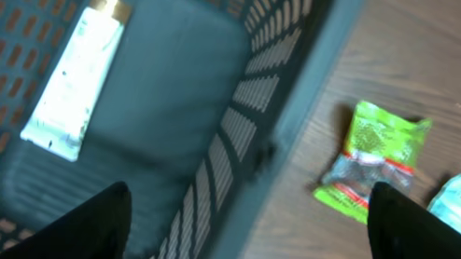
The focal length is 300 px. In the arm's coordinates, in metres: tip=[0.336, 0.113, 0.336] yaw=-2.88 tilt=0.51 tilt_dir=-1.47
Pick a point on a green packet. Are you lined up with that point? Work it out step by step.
Green packet: at (384, 143)
Going straight down, the gripper lands at: (224, 131)
Error right in the picture ≈ 0.211 m
Error up in the picture ≈ -0.017 m
Picture right, in the arm's axes = (cos(yaw), sin(yaw)) = (cos(-2.88), sin(-2.88)) = (-0.966, -0.259)
Picture up, in the arm's axes = (-sin(yaw), cos(yaw)) = (0.259, -0.966)
Move = error right · picture right + error up · picture up = 0.211 · (-0.966, -0.259) + (-0.017) · (0.259, -0.966) = (-0.208, -0.038) m
New position = tip + move = (0.336, 0.113) + (-0.208, -0.038) = (0.128, 0.075) m
Distance to move = √((-0.208)² + (-0.038)²) = 0.211 m
Lined up (within 0.02 m)? 0.211 ≥ 0.02, so no
